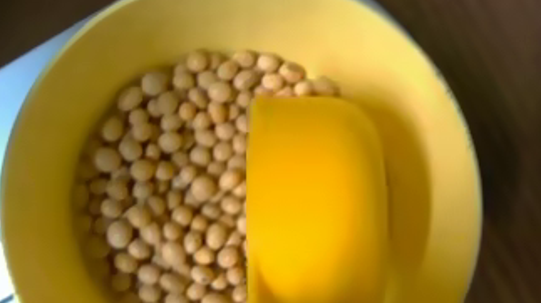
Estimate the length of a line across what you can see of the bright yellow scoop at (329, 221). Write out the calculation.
True span ≈ 3.4 cm
Endpoints: (247, 221), (387, 221)
Apparent span = 387 − 247 = 140 px
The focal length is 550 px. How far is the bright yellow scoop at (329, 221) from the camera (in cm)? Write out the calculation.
Depth = focal length × true span ÷ apparent span = 550 × 3.4 ÷ 140 = 13.4 cm
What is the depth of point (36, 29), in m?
0.21
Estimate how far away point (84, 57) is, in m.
0.14
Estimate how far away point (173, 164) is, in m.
0.16
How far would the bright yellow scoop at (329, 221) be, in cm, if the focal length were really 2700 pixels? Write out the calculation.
Depth = focal length × true span ÷ apparent span = 2700 × 3.4 ÷ 140 = 65.6 cm
